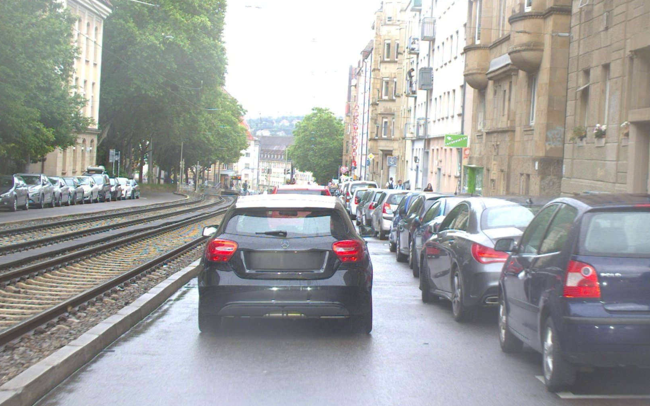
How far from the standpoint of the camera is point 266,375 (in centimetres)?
1093

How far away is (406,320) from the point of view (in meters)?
15.6

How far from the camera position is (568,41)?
125 ft

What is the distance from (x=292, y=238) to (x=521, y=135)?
31.8 metres

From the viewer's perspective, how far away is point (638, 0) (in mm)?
28740

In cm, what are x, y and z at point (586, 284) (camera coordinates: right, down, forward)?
(186, 58, 976)

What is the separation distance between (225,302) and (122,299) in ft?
15.0

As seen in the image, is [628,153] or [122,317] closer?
[122,317]

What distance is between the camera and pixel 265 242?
13224 millimetres

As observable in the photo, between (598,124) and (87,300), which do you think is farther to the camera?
(598,124)

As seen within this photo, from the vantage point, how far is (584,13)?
114 ft

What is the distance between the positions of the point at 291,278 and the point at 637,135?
54.7 feet

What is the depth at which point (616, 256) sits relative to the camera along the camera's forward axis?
31.9ft

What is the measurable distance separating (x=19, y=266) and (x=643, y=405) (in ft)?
46.0

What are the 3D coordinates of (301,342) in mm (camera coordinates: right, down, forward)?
(-225, 1318, 12996)

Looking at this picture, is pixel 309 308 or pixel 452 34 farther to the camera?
pixel 452 34

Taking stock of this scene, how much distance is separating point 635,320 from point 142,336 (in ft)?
19.4

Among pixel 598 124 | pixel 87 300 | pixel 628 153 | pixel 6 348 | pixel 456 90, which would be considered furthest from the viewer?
pixel 456 90

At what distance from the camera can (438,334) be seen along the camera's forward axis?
1412cm

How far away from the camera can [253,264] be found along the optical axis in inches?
521

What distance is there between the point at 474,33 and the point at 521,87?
1649cm

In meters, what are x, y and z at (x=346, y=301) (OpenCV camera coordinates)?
(0.21, 0.93, 13.10)

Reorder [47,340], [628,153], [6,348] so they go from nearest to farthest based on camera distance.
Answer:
[6,348], [47,340], [628,153]
